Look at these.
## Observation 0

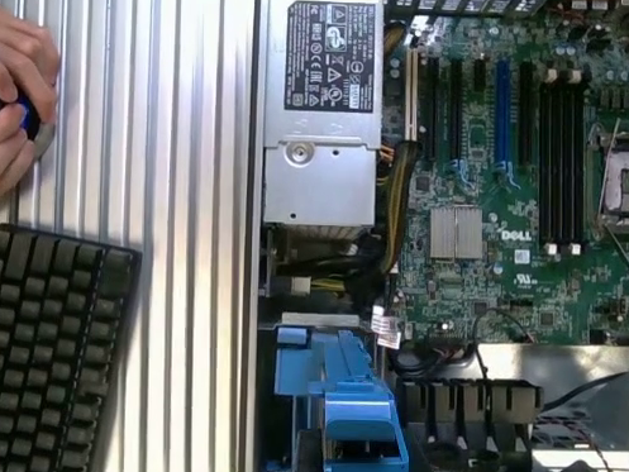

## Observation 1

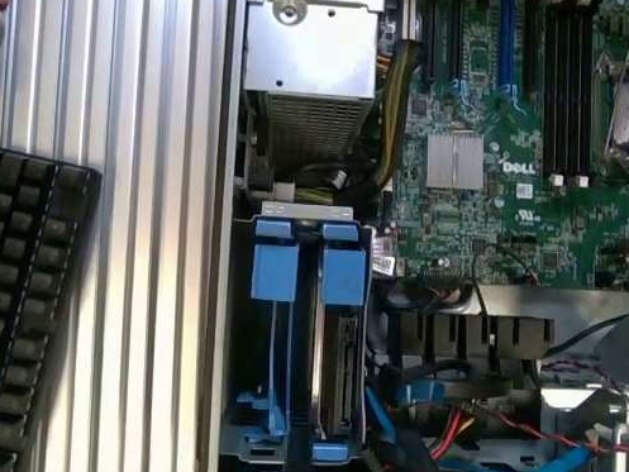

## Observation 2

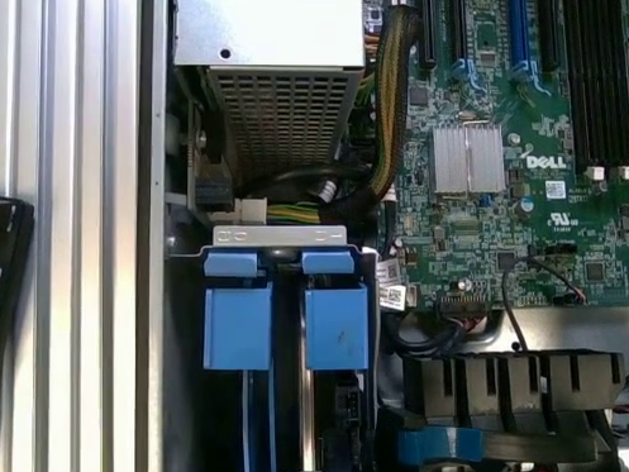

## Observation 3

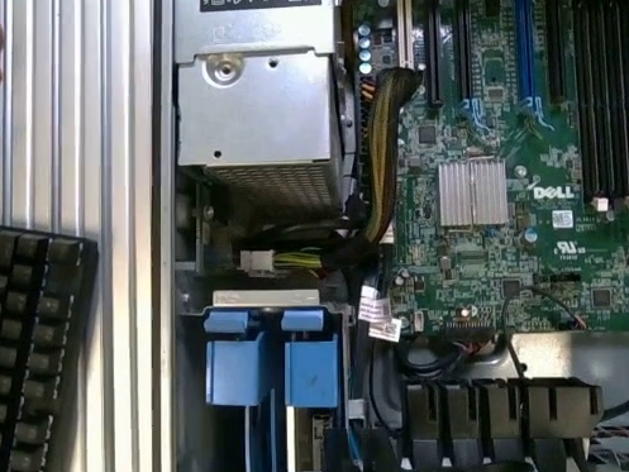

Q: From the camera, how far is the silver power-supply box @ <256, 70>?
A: Approx. 203 mm
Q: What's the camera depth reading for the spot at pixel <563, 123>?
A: Approx. 333 mm
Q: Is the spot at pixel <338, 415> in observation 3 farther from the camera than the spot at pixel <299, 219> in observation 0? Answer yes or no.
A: No
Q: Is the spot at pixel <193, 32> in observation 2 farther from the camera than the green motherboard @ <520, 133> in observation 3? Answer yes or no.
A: No
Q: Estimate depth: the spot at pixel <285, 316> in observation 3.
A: Approx. 196 mm
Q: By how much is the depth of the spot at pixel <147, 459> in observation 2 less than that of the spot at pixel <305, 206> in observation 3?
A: 165 mm
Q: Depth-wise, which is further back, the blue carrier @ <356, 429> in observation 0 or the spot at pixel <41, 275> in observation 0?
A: The spot at pixel <41, 275> in observation 0
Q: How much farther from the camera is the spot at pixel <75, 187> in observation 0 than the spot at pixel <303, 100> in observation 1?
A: 202 mm
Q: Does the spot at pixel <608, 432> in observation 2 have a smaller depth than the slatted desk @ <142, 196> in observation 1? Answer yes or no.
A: Yes
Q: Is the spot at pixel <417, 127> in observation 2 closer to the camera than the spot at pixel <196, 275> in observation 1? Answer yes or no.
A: Yes
